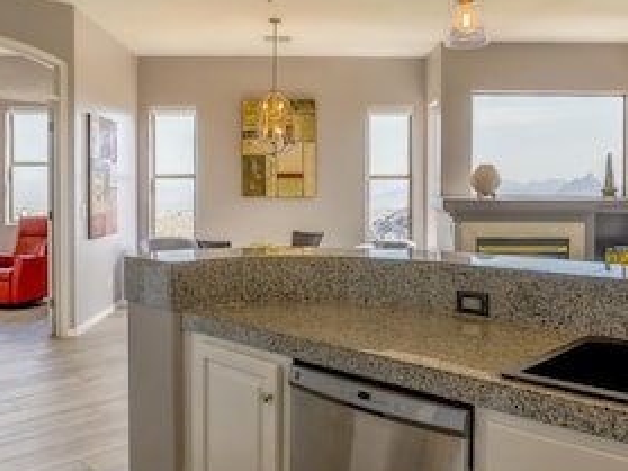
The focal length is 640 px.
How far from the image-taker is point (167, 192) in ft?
25.5

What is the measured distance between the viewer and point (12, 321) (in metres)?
6.45

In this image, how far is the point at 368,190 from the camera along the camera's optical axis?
7.72m

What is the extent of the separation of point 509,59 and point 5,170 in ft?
20.3

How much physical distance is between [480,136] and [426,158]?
2.92 feet

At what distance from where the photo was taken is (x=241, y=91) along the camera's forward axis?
7.57 metres

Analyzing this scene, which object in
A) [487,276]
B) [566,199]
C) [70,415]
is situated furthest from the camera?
[566,199]

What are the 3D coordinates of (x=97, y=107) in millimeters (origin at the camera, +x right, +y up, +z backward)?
(-2132, 1271, -6207)

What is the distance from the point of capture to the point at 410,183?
25.5 feet

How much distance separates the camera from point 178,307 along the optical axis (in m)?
2.18

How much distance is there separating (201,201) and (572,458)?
665 cm

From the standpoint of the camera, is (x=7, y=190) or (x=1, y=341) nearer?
(x=1, y=341)

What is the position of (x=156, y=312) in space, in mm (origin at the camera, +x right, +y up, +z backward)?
(-556, -266, -2242)

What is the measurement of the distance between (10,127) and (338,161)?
4.21 meters

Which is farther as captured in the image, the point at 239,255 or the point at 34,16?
the point at 34,16

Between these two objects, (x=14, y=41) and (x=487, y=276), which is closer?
(x=487, y=276)

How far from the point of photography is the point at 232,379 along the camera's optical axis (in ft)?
6.72

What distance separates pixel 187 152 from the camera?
7741 mm

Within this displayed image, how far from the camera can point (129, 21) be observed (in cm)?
599

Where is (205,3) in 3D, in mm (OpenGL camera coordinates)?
(-932, 1997, -5401)

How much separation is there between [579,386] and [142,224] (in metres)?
6.89

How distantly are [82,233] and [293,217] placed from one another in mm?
2630

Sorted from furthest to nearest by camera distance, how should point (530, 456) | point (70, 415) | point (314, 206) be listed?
point (314, 206) → point (70, 415) → point (530, 456)
